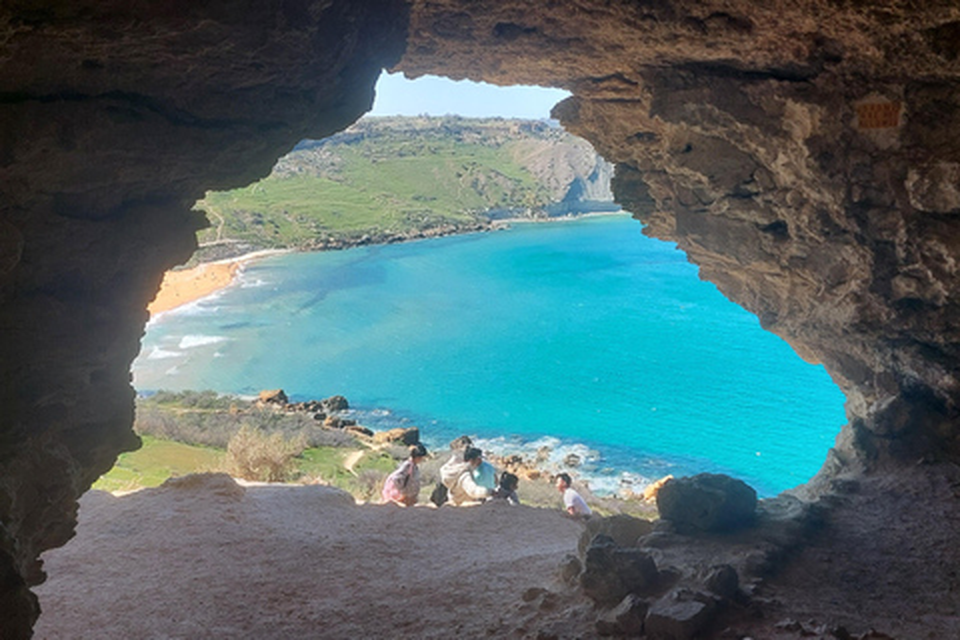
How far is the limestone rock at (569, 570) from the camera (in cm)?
673.2
